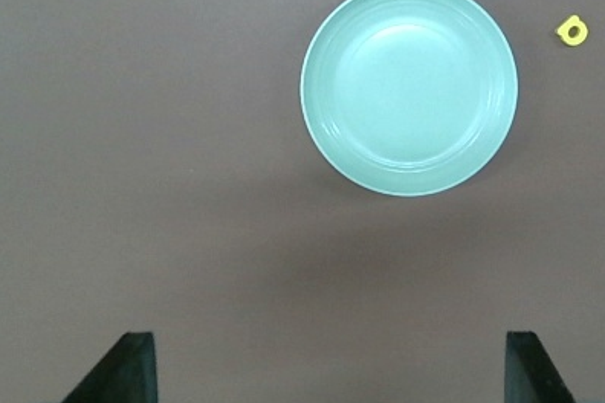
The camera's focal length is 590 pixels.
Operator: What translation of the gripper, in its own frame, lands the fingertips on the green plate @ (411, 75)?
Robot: right: 49 millimetres, then up: 70 millimetres, then forward: 398 millimetres
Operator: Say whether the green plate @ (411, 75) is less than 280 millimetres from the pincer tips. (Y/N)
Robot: N
